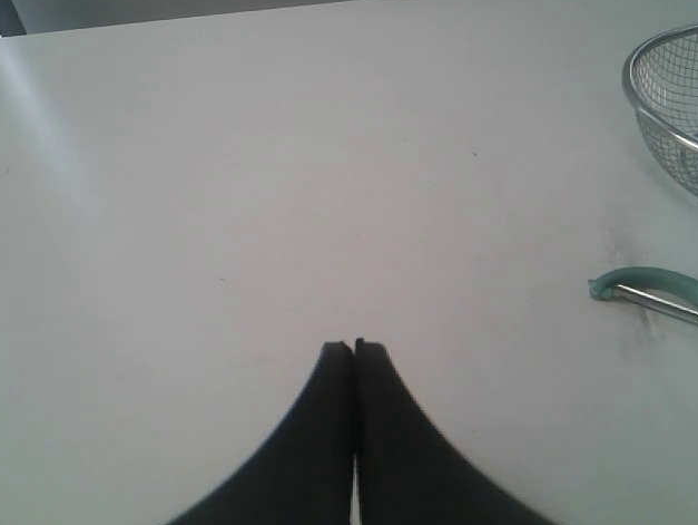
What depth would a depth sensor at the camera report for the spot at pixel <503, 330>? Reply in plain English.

Measured from the camera, the spot at pixel <503, 330> is 28 cm away.

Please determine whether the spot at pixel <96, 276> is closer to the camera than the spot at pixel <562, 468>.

no

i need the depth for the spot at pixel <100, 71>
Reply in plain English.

As far as I can tell, the spot at pixel <100, 71> is 54 cm from the camera.

